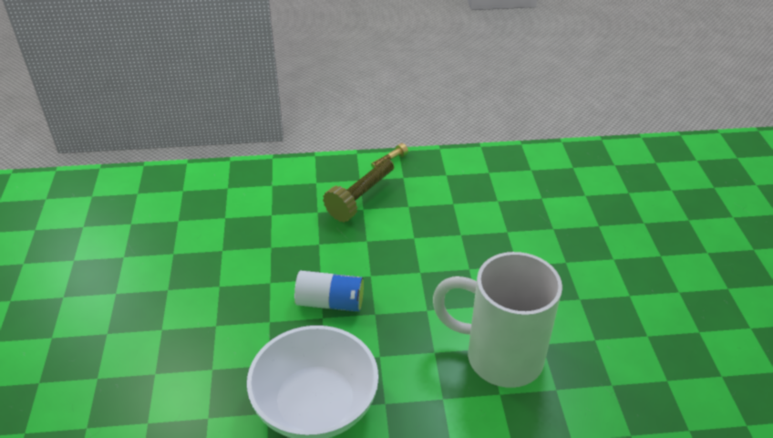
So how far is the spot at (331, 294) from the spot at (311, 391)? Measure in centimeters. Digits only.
9.6

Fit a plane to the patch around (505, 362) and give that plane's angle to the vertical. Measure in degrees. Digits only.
0

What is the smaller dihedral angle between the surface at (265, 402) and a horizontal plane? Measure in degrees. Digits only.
49

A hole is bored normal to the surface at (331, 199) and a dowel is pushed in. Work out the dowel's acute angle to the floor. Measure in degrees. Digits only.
0

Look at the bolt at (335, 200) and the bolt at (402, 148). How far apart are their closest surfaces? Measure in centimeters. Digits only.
1.2

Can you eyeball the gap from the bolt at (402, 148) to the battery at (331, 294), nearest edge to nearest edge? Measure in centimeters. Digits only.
18.6

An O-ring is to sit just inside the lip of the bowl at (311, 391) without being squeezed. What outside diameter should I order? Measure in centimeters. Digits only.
10.2

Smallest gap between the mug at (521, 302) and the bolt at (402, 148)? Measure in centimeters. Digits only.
24.7

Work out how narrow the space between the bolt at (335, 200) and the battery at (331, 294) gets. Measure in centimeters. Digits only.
9.0

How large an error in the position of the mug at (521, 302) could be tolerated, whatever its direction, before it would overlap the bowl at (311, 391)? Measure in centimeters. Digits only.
7.0

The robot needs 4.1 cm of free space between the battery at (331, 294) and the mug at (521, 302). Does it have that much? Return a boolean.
True

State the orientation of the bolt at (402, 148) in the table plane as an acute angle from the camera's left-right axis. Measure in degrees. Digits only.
42

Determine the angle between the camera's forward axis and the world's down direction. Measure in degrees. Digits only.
47

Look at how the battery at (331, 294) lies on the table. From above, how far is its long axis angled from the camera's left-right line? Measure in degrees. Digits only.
8

